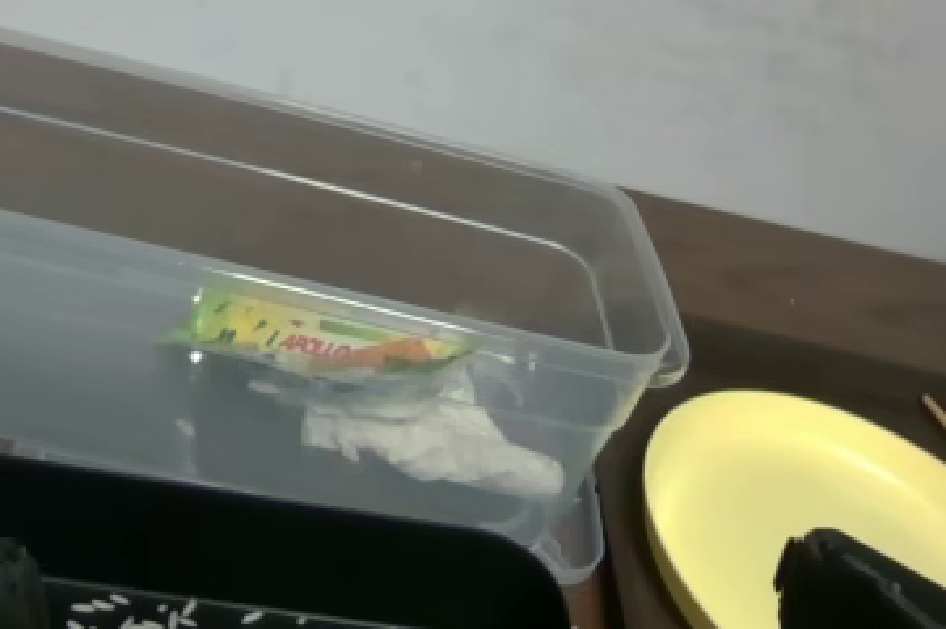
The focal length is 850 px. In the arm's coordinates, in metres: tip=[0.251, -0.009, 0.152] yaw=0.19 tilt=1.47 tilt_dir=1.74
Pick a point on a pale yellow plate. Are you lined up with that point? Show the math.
Pale yellow plate: at (771, 465)
Where the gripper would land if it went straight down: below the picture
Offset right in the picture ≈ 0.210 m
Offset up in the picture ≈ 0.221 m
Picture right, in the arm's axes = (cos(yaw), sin(yaw)) = (cos(0.19), sin(0.19)) = (0.982, 0.189)
Picture up, in the arm's axes = (-sin(yaw), cos(yaw)) = (-0.189, 0.982)
Move = offset right * picture right + offset up * picture up = 0.210 * (0.982, 0.189) + 0.221 * (-0.189, 0.982) = (0.164, 0.257) m
New position = tip + move = (0.251, -0.009) + (0.164, 0.257) = (0.415, 0.248) m
Distance to move = sqrt(0.164^2 + 0.257^2) = 0.305 m
Lined up (within 0.02 m)? 0.305 >= 0.02, so no
